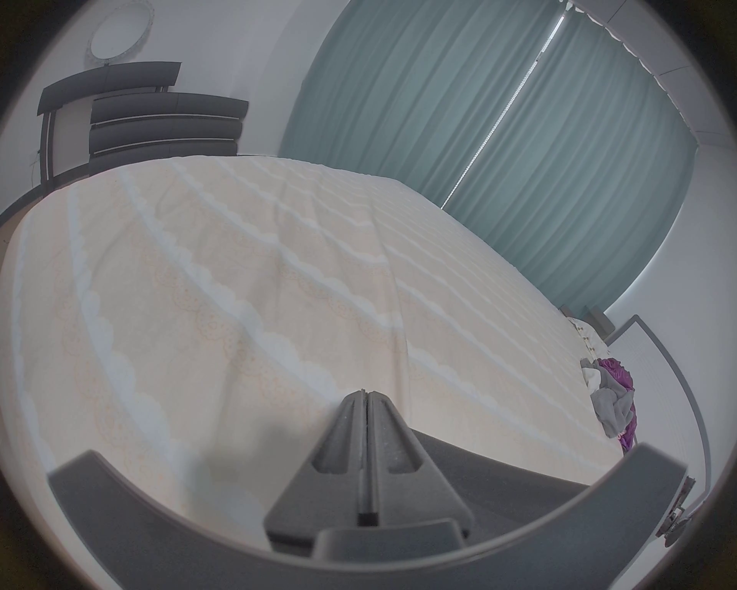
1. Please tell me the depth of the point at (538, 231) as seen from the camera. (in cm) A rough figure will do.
114 centimeters
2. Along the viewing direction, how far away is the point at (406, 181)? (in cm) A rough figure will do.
141 centimeters
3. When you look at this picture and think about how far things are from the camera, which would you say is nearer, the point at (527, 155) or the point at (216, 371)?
the point at (216, 371)
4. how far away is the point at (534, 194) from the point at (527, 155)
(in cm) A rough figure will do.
28 centimeters
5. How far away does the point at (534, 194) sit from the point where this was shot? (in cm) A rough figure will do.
105 centimeters
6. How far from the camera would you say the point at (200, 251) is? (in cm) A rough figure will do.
13 centimeters
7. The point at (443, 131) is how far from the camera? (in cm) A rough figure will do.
113 centimeters
